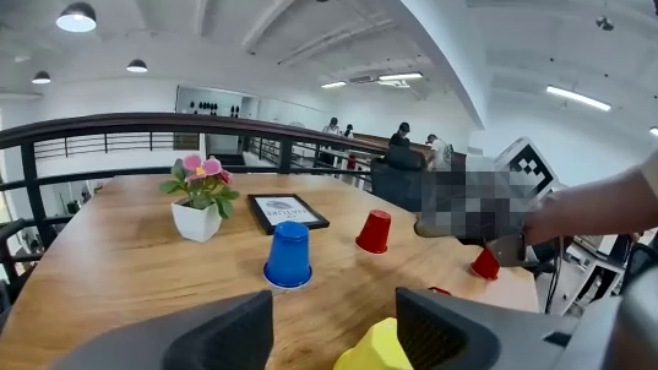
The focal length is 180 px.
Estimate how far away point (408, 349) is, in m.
0.071
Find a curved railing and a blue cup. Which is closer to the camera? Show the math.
Curved railing: pixel (283, 148), depth ≈ 92.6 cm
Blue cup: pixel (287, 268), depth ≈ 23.6 cm
Depths: 23.6 < 92.6
Closer to the camera: blue cup
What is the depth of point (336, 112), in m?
5.658
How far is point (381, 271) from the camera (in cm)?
31.5
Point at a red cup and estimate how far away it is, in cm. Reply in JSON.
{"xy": [374, 235], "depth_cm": 36.7}
